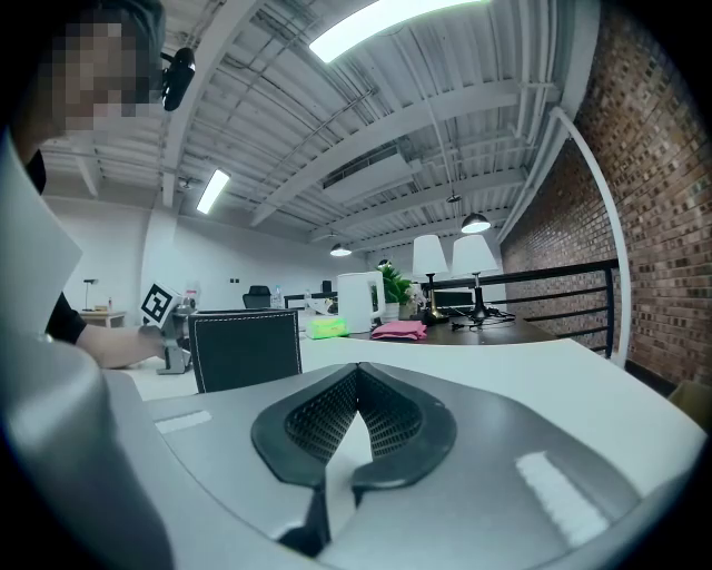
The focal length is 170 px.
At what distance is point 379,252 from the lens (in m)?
5.297

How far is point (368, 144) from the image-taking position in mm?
1662

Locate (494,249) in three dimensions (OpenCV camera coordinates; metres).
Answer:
(3.938, -0.929, 4.020)

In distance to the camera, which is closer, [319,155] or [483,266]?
[483,266]

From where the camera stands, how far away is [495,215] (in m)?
3.388

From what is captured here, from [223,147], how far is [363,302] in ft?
8.911

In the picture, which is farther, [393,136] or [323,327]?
[393,136]

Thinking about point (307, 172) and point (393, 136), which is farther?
point (307, 172)

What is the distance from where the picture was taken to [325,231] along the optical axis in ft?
14.280

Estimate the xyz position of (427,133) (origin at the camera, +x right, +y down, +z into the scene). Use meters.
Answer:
(0.960, -2.049, 1.757)

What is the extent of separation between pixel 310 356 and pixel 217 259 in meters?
3.630

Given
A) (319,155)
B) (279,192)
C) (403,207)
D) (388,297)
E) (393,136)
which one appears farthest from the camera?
(403,207)

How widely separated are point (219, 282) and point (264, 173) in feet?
7.168

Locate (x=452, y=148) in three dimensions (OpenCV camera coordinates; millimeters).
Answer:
(1391, -1969, 1896)

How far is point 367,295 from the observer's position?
0.666 meters

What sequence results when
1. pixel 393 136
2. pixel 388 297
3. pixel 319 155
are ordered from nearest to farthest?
pixel 388 297, pixel 393 136, pixel 319 155

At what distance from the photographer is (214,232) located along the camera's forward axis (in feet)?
8.947

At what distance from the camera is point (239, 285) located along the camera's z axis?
3088 millimetres

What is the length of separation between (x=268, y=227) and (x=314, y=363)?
13.945 feet

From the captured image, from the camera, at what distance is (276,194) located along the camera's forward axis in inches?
101.41

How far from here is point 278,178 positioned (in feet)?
7.730

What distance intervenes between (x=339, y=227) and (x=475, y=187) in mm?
3135

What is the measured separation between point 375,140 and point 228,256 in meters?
3.359
